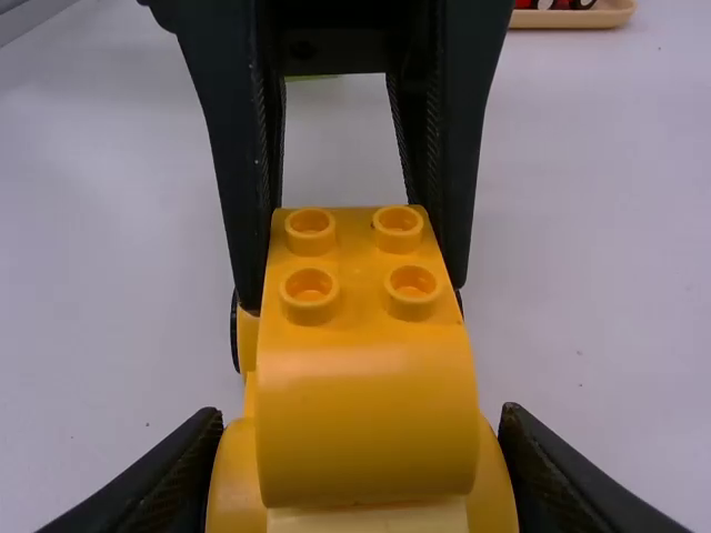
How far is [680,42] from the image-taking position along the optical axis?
0.33 m

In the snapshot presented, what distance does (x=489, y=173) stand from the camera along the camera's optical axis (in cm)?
20.1

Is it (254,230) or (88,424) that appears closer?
(254,230)

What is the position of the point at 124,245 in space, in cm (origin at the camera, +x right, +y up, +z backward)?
(-8.7, 1.0, -16.3)

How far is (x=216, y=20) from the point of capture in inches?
2.74

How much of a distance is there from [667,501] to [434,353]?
0.09 m

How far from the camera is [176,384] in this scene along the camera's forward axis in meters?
0.12

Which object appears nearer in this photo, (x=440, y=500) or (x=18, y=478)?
(x=440, y=500)

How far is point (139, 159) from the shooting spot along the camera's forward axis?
0.669 ft

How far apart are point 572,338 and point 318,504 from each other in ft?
0.34

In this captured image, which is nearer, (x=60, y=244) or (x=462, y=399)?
(x=462, y=399)

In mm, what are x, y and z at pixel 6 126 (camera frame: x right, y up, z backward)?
(-180, 75, -222)

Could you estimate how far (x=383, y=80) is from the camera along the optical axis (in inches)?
10.66

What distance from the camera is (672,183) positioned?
199 millimetres

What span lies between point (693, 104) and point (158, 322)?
1.023 feet

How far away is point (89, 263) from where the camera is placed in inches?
6.15

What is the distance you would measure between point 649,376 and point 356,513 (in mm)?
106

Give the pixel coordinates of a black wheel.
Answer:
(233,332)
